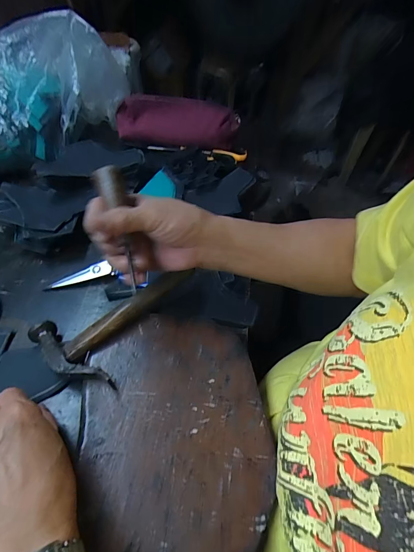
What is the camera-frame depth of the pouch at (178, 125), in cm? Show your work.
Edges: (116, 116), (239, 127)
Physical size parallel to the image plane ≈ 22.9 cm
Apparent size = √((239 − 116)² + (127 − 116)²) = 123 px
Focal length ≈ 310 px
Distance from the camera = focal length × physical size ÷ apparent size = 310 × 22.9 ÷ 123 = 57.7 cm
